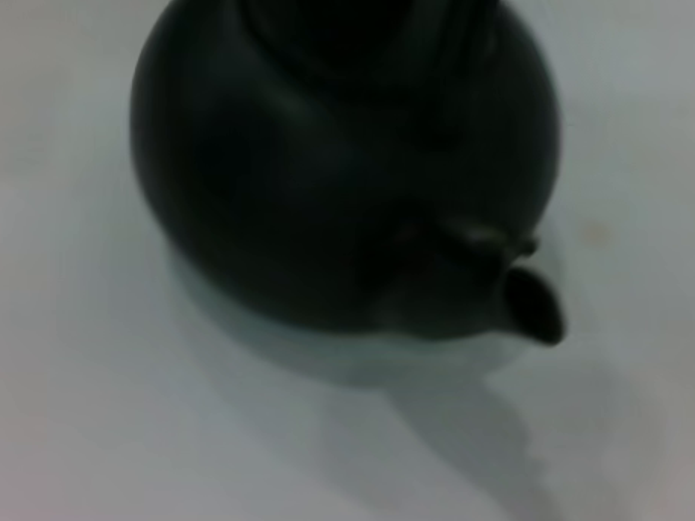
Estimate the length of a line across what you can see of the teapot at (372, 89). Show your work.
True size ≈ 12.2 cm
Edges: (132, 89), (553, 89)
Apparent size = 553 − 132 = 421 px
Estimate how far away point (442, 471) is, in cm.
26.6
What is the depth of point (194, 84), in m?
0.246
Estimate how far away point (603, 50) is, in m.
0.424
